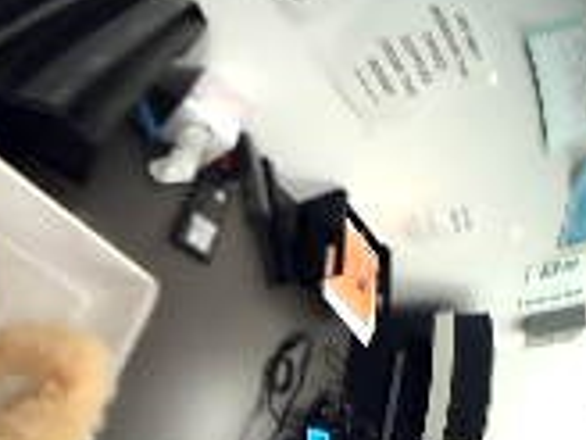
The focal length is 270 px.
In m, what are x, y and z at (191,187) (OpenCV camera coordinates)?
(-0.203, -0.069, 0.526)

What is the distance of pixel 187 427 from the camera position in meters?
0.351

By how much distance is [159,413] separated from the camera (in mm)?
322

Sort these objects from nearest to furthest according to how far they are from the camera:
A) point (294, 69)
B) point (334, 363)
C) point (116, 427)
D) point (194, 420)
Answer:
point (116, 427) → point (194, 420) → point (294, 69) → point (334, 363)

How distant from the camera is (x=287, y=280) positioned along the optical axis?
2.053 feet

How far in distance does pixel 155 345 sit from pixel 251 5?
610mm

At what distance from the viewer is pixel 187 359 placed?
1.300 feet

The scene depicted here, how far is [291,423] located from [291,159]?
63.5 cm

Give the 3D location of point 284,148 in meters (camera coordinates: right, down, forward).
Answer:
(-0.016, -0.177, 0.679)

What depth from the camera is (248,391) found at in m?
0.472

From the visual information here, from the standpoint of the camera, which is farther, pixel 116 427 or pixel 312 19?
pixel 312 19

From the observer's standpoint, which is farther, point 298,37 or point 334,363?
point 334,363

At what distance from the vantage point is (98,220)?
1.138 ft

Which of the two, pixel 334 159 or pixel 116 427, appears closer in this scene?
pixel 116 427

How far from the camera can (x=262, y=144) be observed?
0.676m

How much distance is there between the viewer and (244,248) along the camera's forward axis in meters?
0.592

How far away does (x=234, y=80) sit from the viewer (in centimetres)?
53.9

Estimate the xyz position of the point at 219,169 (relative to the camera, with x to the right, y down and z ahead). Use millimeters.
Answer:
(-155, -112, 577)

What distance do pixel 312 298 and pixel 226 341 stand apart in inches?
11.79

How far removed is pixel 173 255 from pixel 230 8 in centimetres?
46.9

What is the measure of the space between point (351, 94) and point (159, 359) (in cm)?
60.6

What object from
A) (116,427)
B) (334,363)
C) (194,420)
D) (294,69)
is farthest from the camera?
(334,363)

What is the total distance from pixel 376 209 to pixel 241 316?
493 millimetres
